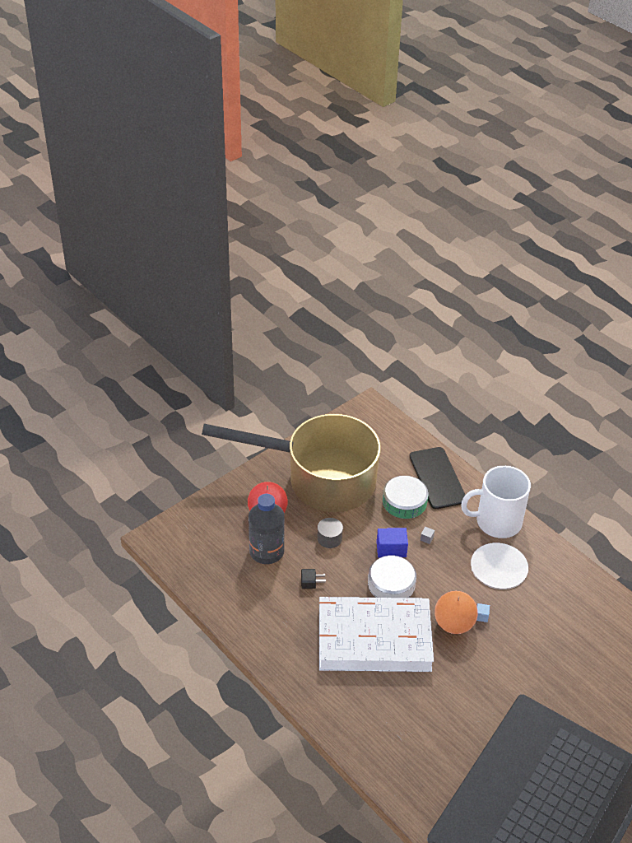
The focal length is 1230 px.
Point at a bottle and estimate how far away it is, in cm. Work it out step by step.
Position in the image: (267, 530)
Opposite edges: (248, 528), (284, 528)
Apparent size = 284 − 248 = 36 px
True size ≈ 6.3 cm
Depth = focal length × true size ÷ apparent size = 1230 × 6.3 ÷ 36 = 215.2 cm
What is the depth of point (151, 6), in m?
2.81
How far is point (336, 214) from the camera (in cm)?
418.0
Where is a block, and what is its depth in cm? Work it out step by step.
Position in the image: (392, 542)
Opposite edges: (377, 543), (407, 542)
Apparent size = √((407 − 377)² + (543 − 542)²) = 30 px
True size ≈ 5.5 cm
Depth = focal length × true size ÷ apparent size = 1230 × 5.5 ÷ 30 = 225.5 cm
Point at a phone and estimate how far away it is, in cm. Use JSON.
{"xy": [438, 477], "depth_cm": 238.5}
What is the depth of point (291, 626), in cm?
214.3
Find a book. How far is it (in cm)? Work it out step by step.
Position in the image: (375, 634)
Opposite edges: (320, 633), (432, 635)
Apparent size = √((432 − 320)² + (635 − 633)²) = 112 px
True size ≈ 19.1 cm
Depth = focal length × true size ÷ apparent size = 1230 × 19.1 ÷ 112 = 209.8 cm
